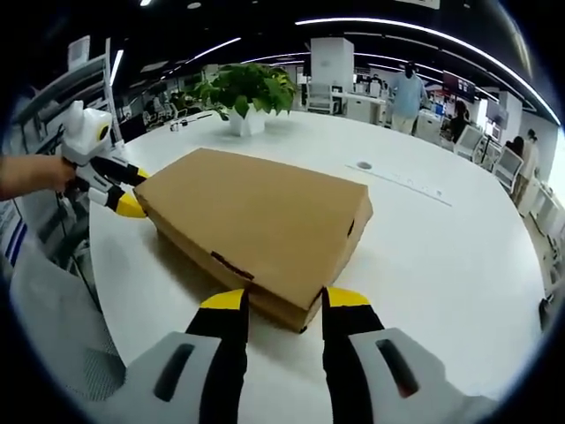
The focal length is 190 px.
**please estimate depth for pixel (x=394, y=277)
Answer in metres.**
0.197

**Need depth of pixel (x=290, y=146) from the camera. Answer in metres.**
0.549

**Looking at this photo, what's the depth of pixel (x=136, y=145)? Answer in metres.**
0.874

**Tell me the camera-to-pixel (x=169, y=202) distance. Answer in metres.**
0.180

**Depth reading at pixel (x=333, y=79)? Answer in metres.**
4.335

